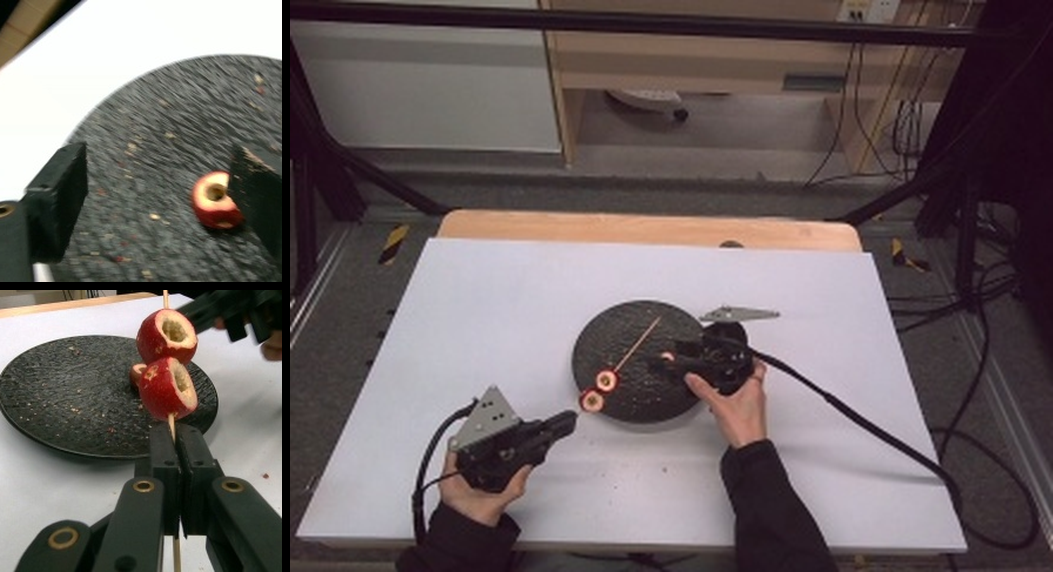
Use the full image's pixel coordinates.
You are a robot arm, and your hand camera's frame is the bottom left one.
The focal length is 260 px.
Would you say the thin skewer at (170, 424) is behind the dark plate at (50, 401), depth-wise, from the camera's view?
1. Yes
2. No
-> 2
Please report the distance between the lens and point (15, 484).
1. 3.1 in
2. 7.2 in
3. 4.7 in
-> 2
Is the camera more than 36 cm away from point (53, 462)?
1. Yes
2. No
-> 2
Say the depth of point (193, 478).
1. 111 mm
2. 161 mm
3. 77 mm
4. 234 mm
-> 3
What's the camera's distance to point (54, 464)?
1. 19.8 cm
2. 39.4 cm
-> 1
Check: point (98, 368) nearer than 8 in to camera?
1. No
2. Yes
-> 1
